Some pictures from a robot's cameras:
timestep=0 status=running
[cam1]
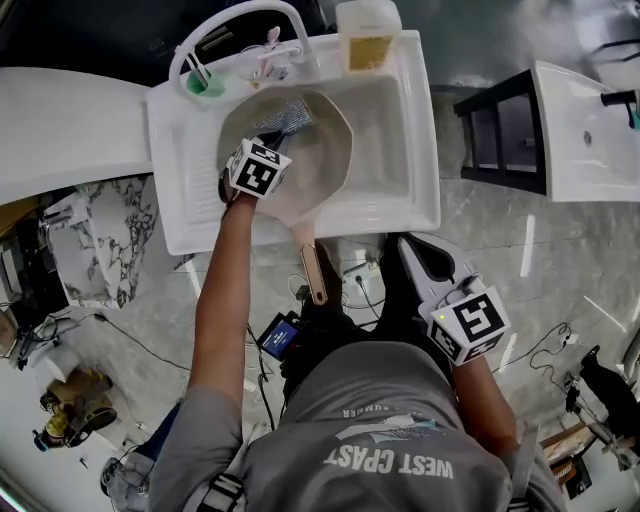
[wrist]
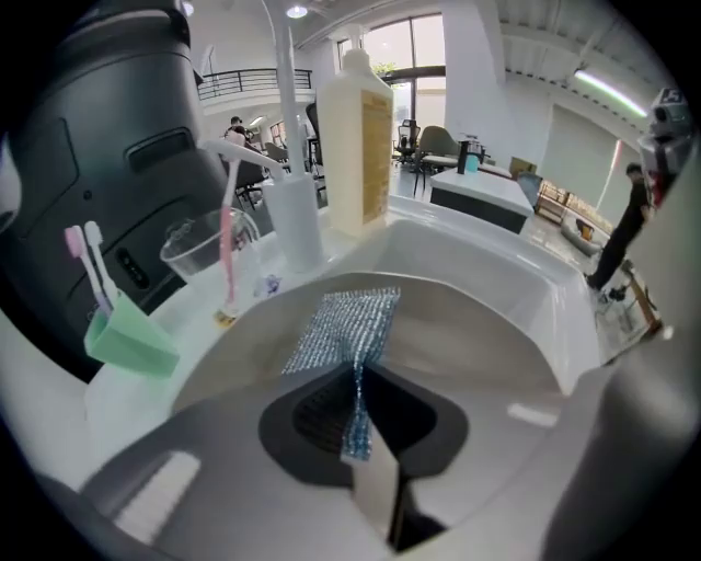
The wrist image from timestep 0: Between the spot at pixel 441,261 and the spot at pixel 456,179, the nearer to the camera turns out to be the spot at pixel 441,261.
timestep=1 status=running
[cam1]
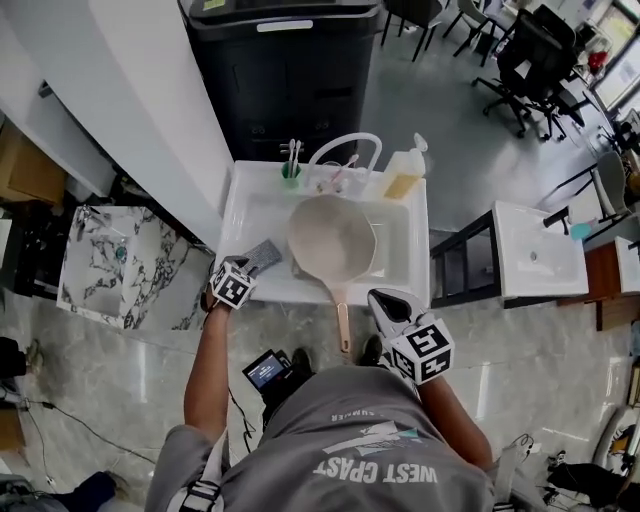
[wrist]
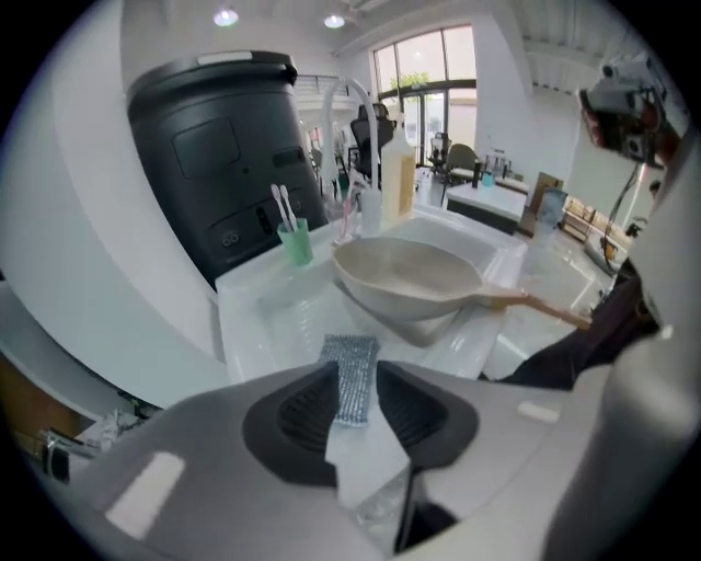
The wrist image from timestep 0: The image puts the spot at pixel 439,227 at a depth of 10.6 inches.
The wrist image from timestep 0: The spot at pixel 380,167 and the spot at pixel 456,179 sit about 24.7 inches from each other.
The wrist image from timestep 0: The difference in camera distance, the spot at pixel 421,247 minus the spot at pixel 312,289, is 3.9 inches.
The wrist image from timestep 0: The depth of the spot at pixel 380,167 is 8.1 inches.
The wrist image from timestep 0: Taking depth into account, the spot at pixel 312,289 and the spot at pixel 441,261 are 9.1 inches apart.
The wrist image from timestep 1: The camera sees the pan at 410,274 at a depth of 16.9 inches.
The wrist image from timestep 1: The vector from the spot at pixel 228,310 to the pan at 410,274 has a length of 17.3 inches.
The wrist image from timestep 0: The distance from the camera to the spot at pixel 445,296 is 7.3 inches.
